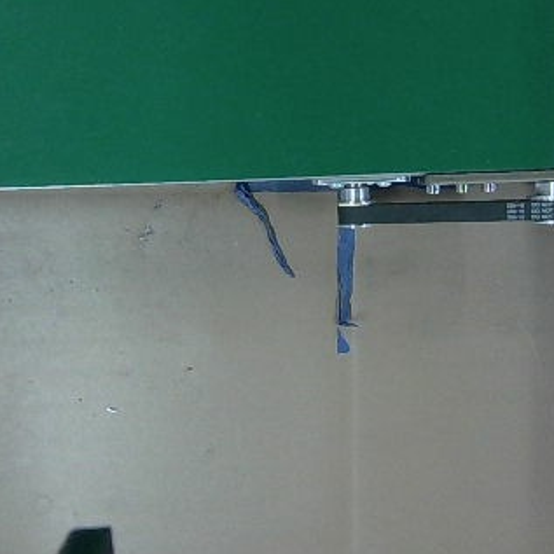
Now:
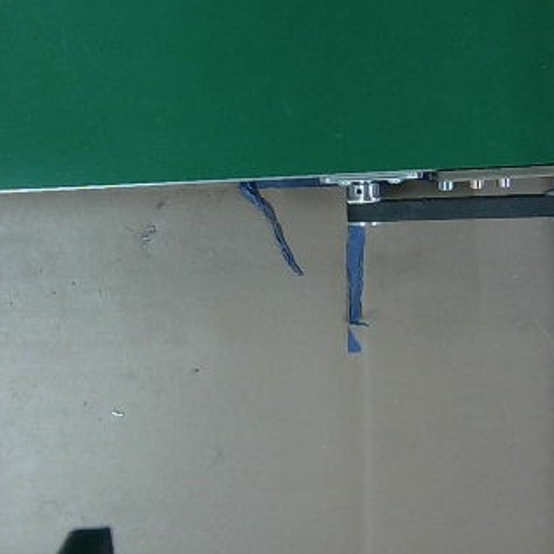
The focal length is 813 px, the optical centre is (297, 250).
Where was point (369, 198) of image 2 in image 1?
[359, 201]
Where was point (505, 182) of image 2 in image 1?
[490, 187]
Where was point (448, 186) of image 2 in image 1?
[435, 189]
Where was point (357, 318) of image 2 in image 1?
[346, 320]
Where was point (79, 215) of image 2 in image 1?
[78, 216]
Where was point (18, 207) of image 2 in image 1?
[19, 206]
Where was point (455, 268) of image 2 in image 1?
[442, 272]
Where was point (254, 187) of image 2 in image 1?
[248, 191]
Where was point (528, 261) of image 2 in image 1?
[513, 266]
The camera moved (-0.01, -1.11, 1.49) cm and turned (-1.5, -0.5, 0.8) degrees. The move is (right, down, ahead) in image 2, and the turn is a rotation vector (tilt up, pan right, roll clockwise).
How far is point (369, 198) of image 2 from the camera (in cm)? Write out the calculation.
Match in image 1: (359, 201)
Lens distortion: small
With the camera's turn undone = (359, 201) rotated by (1.5, 0.5, -0.8) degrees = (365, 179)
Parallax in y = 179 - 198 = -19 px
Pixels from centre = 179 - 250 = -71 px
Depth = (focal length * move down - pixels from centre * move ahead) / parallax = (813 * (-1.11) - (-71) * 1.49) / (-19) = (-902.43 - (-105.79)) / (-19) = -796.64 / (-19) = 41.9 cm
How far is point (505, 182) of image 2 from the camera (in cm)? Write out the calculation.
Match in image 1: (490, 187)
Lens distortion: small
With the camera's turn undone = (490, 187) rotated by (1.5, 0.5, -0.8) degrees = (497, 163)
Parallax in y = 163 - 182 = -19 px
Pixels from centre = 163 - 250 = -87 px
Depth = (focal length * move down - pixels from centre * move ahead) / parallax = (813 * (-1.11) - (-87) * 1.49) / (-19) = (-902.43 - (-129.63)) / (-19) = -772.8 / (-19) = 40.7 cm
